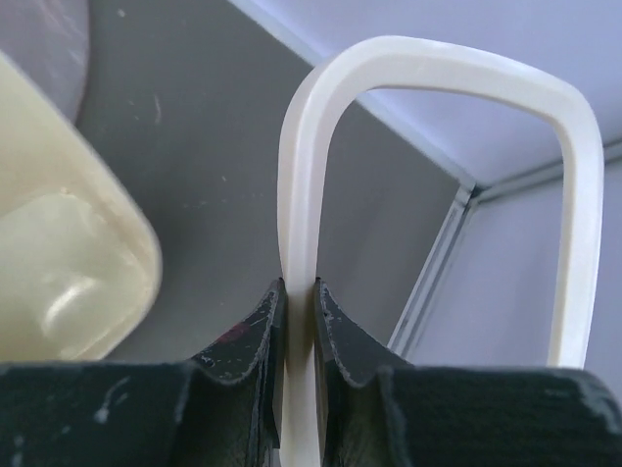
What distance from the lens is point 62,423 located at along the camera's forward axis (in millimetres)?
30

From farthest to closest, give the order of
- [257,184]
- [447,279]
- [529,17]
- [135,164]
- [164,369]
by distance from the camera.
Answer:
1. [447,279]
2. [257,184]
3. [135,164]
4. [529,17]
5. [164,369]

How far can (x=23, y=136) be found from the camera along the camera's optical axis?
42.4 cm

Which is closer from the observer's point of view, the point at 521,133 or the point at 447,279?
the point at 521,133

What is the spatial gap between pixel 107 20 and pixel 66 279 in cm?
32.8

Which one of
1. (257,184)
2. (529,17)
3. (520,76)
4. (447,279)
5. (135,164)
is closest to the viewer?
(520,76)

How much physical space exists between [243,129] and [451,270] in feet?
1.269

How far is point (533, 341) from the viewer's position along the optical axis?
16.65 inches

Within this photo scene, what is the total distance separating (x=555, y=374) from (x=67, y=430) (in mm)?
41

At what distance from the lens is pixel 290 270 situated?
0.136 m

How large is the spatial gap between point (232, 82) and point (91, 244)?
0.279 metres

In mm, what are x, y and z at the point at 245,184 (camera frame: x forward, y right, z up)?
(511, -87, 64)

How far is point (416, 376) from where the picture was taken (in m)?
0.033

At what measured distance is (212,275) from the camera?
0.478 m

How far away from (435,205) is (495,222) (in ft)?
0.326

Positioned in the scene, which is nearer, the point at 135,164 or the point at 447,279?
the point at 135,164

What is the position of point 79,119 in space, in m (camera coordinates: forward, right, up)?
(0.456, -0.276, 0.136)

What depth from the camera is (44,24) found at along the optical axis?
460 millimetres

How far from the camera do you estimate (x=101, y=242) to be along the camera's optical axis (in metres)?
0.442

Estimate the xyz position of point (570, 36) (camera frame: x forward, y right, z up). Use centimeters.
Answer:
(39.8, 27.1, 20.5)

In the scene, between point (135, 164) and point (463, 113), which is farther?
point (463, 113)

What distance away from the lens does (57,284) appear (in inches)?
16.56

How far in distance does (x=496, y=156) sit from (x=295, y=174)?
549 millimetres
